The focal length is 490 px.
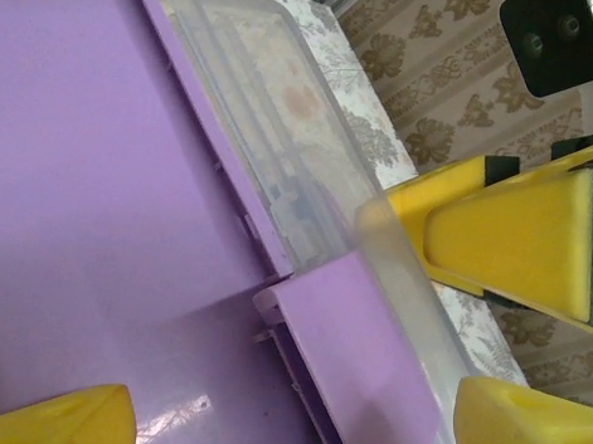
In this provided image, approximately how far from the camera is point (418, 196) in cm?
18.9

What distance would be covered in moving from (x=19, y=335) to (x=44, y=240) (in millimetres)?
18

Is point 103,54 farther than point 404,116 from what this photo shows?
No

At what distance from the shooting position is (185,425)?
99 mm

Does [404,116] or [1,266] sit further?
[404,116]

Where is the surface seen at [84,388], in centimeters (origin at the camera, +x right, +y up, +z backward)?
(-3.9, -3.1, -8.9)

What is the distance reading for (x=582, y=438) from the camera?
0.072 meters

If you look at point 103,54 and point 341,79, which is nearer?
point 103,54

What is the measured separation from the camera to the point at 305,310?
0.107 metres

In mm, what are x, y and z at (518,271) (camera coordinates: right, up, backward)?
(53, -12, -118)

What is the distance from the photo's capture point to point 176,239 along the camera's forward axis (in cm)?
10.9

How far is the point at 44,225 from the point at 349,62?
24.26 inches

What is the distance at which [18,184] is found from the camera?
94 millimetres

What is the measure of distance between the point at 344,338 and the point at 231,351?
0.085 feet

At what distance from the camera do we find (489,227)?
121mm

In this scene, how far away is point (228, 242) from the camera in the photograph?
0.381ft

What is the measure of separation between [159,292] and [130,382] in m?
0.019

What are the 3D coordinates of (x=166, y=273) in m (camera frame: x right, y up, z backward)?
(-0.028, -0.011, -0.106)

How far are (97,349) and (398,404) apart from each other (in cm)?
6.9

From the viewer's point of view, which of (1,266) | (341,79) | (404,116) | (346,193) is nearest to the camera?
(1,266)

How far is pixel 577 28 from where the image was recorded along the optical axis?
0.169 m

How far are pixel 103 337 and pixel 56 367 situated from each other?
0.010 meters

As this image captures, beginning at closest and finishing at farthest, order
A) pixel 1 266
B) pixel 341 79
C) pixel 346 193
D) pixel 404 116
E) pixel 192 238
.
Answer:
1. pixel 1 266
2. pixel 192 238
3. pixel 346 193
4. pixel 341 79
5. pixel 404 116
